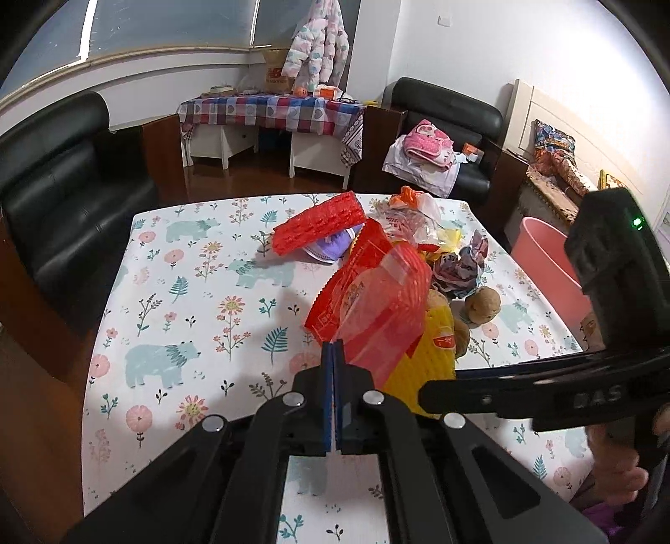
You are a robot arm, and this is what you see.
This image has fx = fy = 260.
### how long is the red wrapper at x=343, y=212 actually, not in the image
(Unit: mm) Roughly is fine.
Approximately 90 mm.

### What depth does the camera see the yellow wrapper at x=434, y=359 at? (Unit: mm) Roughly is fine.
Maybe 151 mm.

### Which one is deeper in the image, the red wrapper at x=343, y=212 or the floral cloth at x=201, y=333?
I think the red wrapper.

